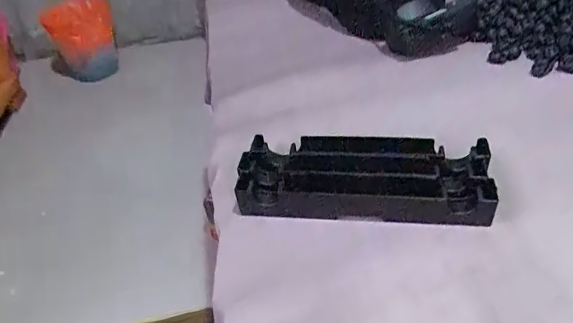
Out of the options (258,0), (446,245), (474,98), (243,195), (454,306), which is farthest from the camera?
(258,0)

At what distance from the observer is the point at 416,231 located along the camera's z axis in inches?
14.59

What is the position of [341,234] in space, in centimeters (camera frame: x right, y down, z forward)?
(4.3, 5.7, 37.3)

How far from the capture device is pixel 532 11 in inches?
22.41

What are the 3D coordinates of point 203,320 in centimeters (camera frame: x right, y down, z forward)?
(-12.3, 23.4, 70.9)

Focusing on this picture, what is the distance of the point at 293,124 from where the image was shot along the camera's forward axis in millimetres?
519

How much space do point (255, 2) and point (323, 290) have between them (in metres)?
0.546

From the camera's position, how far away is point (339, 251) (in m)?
0.359

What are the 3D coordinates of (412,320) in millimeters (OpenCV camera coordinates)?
(82, 104, 315)

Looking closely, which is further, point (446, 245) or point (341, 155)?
point (341, 155)

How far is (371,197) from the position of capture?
0.379 meters

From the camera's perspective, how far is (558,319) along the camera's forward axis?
1.001 feet

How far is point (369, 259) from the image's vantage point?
35.4 centimetres

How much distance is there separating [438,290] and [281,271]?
10.9cm

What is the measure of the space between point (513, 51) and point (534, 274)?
12.04 inches

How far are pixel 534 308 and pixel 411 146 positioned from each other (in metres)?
0.150

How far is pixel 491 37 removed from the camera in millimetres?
565

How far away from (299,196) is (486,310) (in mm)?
161

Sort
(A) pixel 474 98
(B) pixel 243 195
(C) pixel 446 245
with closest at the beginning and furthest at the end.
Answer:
(C) pixel 446 245, (B) pixel 243 195, (A) pixel 474 98

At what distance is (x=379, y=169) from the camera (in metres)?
0.385

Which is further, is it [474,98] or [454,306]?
[474,98]

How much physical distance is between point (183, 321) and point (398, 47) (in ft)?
1.595
